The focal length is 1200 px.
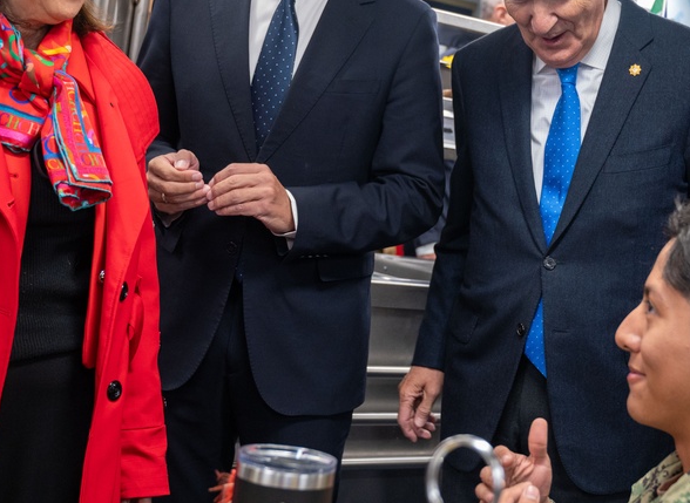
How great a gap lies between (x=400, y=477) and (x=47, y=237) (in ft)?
5.79

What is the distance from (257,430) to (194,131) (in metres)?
0.64

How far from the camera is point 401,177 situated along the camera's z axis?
250 cm

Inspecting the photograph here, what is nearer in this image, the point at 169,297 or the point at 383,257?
the point at 169,297

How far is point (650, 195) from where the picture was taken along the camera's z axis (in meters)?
2.30

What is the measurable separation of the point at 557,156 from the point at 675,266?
0.89 m

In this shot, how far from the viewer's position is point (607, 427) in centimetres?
229

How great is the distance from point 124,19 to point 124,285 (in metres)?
1.65

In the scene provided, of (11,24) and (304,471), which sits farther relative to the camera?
(11,24)

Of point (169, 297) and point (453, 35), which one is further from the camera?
point (453, 35)

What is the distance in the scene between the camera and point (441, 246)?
2623 mm

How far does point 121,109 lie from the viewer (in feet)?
7.34

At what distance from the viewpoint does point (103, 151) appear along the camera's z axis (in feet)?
7.01

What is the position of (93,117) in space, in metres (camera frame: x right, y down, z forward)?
(-0.45, -0.24, 2.17)

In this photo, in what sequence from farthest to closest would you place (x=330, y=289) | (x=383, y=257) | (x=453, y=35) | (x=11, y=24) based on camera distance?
1. (x=453, y=35)
2. (x=383, y=257)
3. (x=330, y=289)
4. (x=11, y=24)

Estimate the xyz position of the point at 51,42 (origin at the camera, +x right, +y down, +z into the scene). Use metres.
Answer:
(-0.52, -0.37, 2.15)

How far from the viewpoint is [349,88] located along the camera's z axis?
2.48 metres

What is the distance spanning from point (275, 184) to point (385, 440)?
4.50 ft

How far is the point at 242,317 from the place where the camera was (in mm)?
2436

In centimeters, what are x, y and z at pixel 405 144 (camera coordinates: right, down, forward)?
(13, -23, 251)

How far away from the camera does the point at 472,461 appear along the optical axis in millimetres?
2376

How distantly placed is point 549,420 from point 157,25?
119 cm

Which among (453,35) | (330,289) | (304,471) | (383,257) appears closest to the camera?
(304,471)
